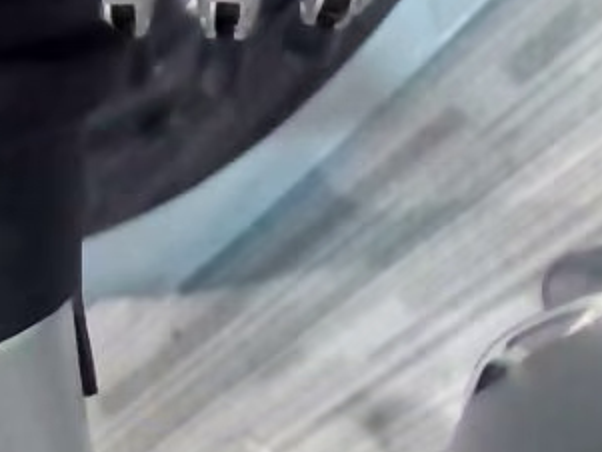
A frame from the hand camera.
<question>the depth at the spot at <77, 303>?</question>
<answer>around 9.1 cm</answer>
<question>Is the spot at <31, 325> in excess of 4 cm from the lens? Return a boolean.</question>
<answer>true</answer>
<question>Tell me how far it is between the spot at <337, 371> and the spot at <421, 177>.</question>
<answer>around 19.9 cm</answer>
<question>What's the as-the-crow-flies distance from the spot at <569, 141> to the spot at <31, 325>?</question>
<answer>around 55.9 cm</answer>
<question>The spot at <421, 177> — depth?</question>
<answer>around 59.9 cm</answer>
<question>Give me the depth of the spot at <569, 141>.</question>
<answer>around 56.9 cm</answer>
